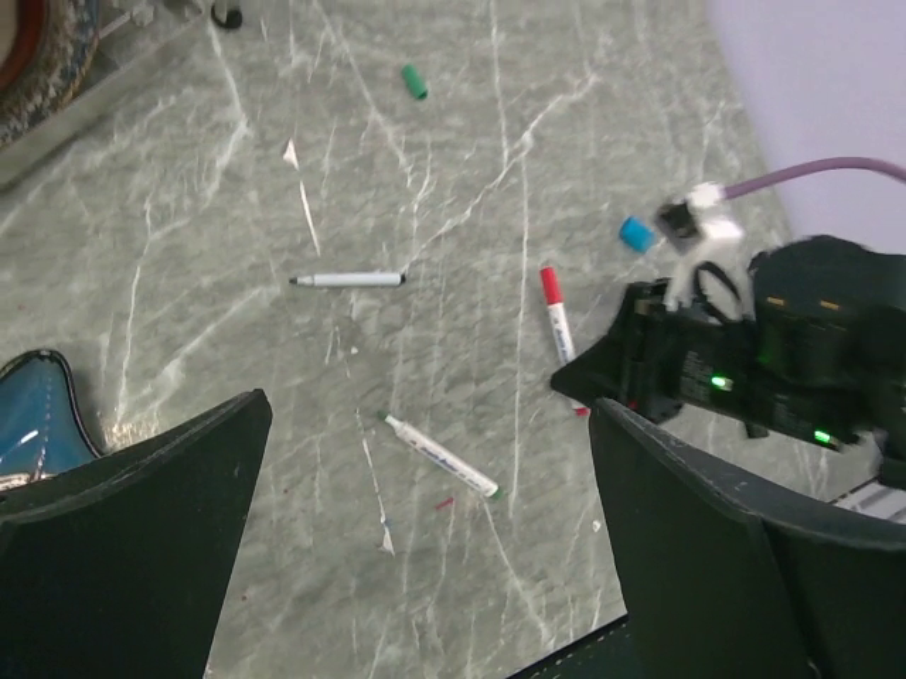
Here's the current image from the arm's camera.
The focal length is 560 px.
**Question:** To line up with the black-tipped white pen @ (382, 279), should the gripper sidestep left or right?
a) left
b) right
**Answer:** a) left

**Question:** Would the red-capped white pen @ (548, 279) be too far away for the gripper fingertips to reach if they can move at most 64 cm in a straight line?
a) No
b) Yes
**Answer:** a) No

